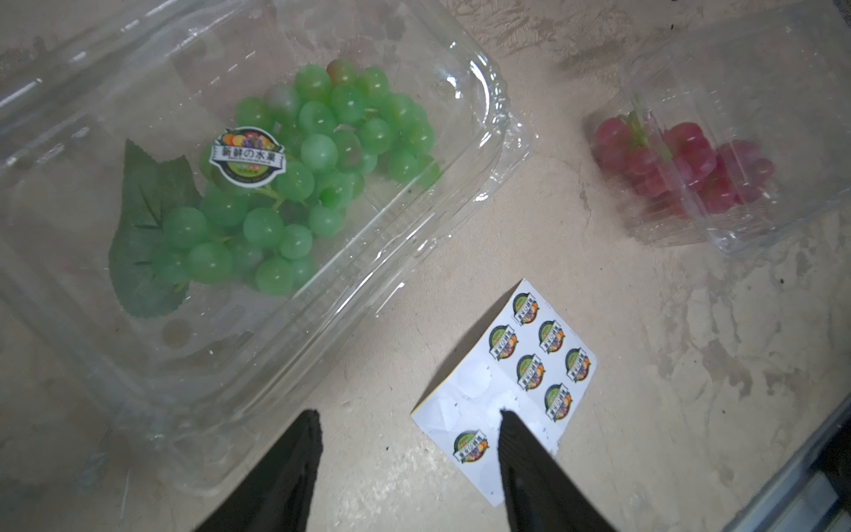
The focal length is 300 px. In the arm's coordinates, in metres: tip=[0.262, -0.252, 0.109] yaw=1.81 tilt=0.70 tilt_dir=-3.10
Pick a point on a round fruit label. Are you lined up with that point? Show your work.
Round fruit label: at (247, 156)
Going straight down, the gripper lands at: (387, 378)
Offset right in the picture ≈ -0.058 m
Offset up in the picture ≈ 0.085 m
Picture right, in the arm's axes = (cos(yaw), sin(yaw)) = (cos(1.81), sin(1.81)) = (-0.237, 0.972)
Picture up, in the arm's axes = (-sin(yaw), cos(yaw)) = (-0.972, -0.237)
Move = offset right × picture right + offset up × picture up = -0.058 × (-0.237, 0.972) + 0.085 × (-0.972, -0.237) = (-0.069, -0.077) m
Goal = tip + move = (0.262, -0.252) + (-0.069, -0.077) = (0.193, -0.329) m
Distance to move = √((-0.069)² + (-0.077)²) = 0.103 m
Lined up (within 0.02 m)? 0.103 ≥ 0.02, so no
